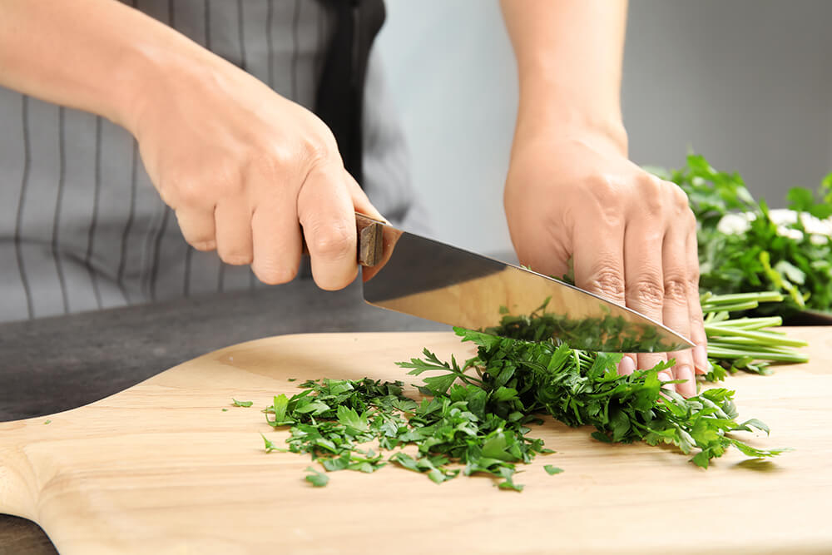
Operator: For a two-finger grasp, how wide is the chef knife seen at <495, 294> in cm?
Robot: 3.7 cm
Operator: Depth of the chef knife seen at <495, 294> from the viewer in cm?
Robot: 55.1 cm
